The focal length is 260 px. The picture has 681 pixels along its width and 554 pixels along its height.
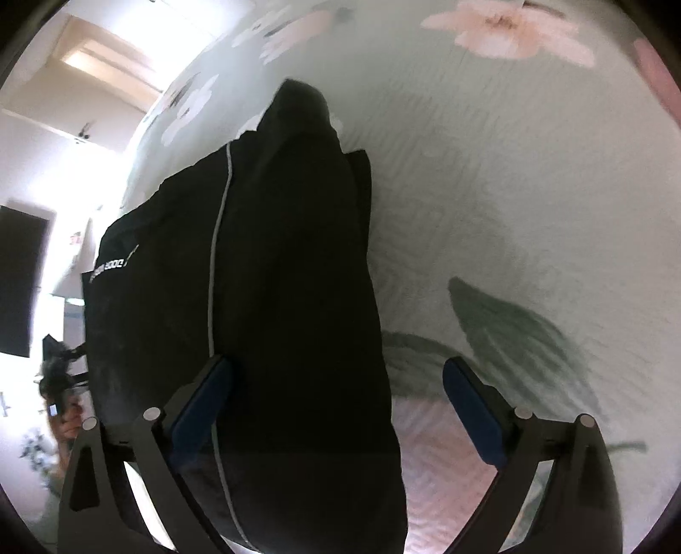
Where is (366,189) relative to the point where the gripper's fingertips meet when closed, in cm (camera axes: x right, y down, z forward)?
(1.5, -9.1, 1.4)

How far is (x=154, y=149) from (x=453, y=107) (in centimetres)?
66.7

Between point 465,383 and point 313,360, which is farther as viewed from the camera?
point 313,360

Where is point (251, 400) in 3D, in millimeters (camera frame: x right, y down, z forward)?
(-41, 54, 109)

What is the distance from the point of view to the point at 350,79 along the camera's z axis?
169 millimetres

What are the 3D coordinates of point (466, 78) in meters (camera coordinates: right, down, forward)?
(0.086, -0.139, 0.119)

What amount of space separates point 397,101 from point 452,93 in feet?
0.125

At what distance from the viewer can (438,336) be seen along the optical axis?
0.115 metres

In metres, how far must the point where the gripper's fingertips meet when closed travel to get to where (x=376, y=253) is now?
0.056

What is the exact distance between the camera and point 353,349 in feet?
0.370

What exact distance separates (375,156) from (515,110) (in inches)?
3.70

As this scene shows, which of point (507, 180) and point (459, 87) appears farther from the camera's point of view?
point (459, 87)

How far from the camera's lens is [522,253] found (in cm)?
9.7

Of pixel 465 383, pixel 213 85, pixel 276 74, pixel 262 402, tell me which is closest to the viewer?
pixel 465 383

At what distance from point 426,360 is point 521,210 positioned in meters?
0.085

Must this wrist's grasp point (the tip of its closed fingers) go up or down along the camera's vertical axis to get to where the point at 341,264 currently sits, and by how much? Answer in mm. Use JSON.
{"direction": "up", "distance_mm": 47}

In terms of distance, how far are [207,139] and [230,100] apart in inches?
2.89

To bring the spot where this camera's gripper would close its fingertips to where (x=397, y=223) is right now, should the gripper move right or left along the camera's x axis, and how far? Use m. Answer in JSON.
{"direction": "right", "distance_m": 0.029}

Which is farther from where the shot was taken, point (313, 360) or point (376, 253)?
point (376, 253)

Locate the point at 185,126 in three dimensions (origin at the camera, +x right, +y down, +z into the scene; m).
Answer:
(-0.288, -0.297, 0.363)

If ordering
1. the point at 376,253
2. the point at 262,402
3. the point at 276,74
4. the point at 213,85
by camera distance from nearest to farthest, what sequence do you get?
1. the point at 262,402
2. the point at 376,253
3. the point at 276,74
4. the point at 213,85

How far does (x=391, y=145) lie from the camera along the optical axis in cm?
13.6

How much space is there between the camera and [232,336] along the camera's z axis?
124 millimetres

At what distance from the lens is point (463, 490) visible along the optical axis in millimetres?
93

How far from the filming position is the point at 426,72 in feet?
0.444

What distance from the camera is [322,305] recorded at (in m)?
0.119

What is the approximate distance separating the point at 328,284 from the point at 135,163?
2.970ft
